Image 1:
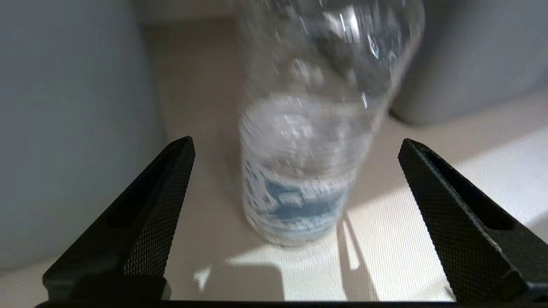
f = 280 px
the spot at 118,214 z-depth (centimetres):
8
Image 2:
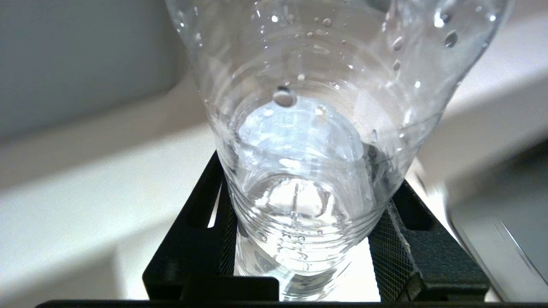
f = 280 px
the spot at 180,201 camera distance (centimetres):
24
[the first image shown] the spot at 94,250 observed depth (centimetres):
7
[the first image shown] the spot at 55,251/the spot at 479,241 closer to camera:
spot at 479,241
